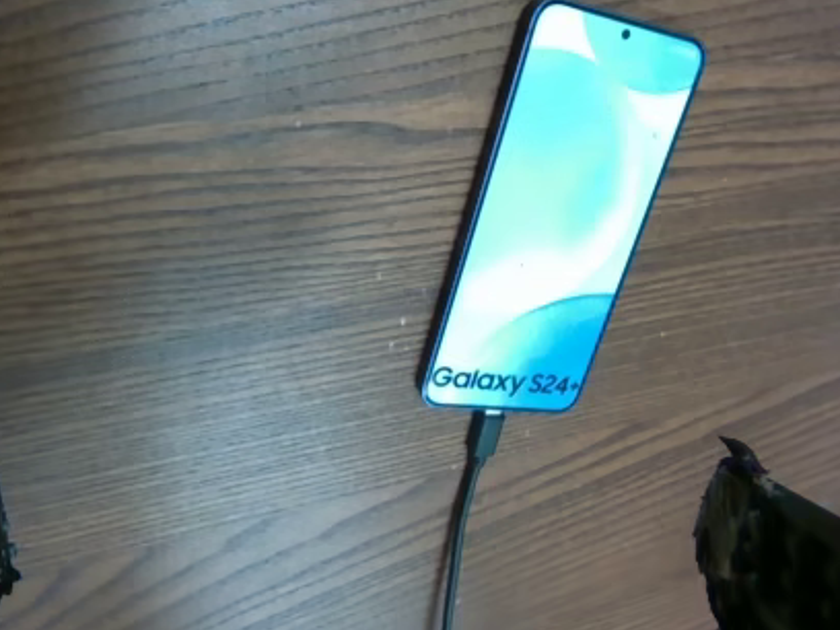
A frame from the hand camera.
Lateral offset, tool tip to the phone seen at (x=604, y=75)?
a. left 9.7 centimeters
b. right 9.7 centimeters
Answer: b
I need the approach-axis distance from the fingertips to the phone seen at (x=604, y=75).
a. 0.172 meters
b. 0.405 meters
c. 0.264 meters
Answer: a
